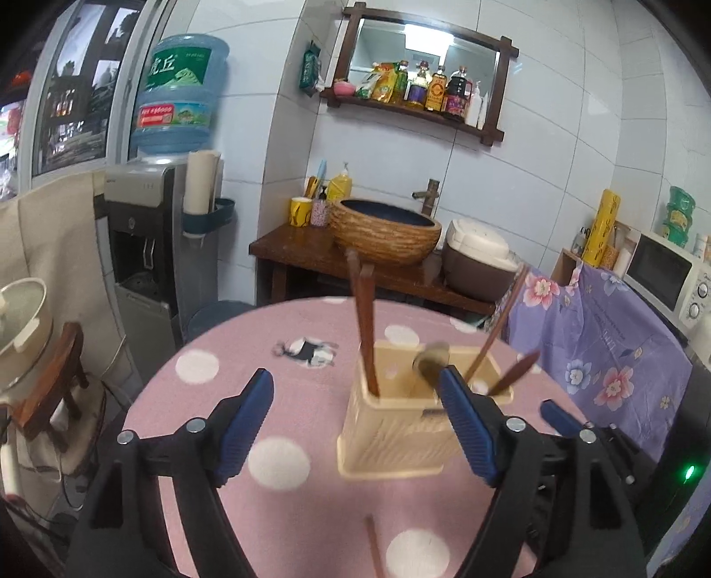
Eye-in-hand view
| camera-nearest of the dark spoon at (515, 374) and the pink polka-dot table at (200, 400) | dark spoon |
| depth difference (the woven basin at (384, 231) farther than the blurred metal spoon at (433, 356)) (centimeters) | 54.5 |
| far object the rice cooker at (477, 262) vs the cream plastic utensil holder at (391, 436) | rice cooker |
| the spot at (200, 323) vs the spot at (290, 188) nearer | spot at (200, 323) |
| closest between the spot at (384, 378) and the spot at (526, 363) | spot at (526, 363) |
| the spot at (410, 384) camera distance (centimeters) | 27.2 |
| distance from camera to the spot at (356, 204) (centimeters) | 101.1 |
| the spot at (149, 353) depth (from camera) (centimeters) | 80.9 |
